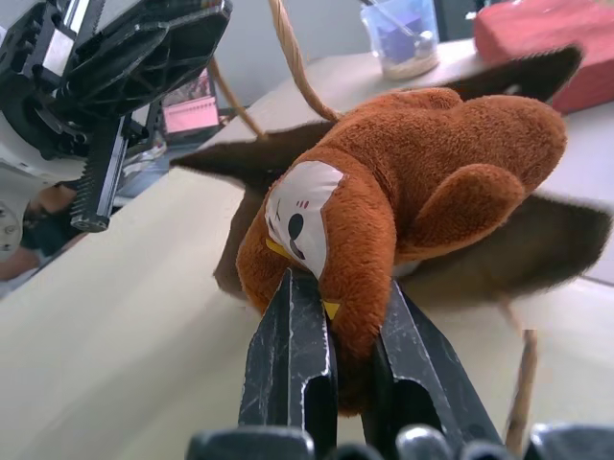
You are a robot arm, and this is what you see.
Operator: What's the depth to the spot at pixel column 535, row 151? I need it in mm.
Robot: Its depth is about 87 mm.
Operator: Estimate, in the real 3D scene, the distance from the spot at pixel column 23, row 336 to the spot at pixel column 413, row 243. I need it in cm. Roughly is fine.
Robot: Roughly 50 cm in a straight line.
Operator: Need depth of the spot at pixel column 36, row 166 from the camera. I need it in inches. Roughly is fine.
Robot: Looks like 6 in.
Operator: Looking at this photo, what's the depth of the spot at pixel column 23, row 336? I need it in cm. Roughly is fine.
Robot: It's roughly 43 cm from the lens.
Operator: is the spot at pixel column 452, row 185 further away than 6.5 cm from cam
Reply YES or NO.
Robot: YES
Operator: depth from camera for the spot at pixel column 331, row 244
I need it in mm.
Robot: The depth is 74 mm.
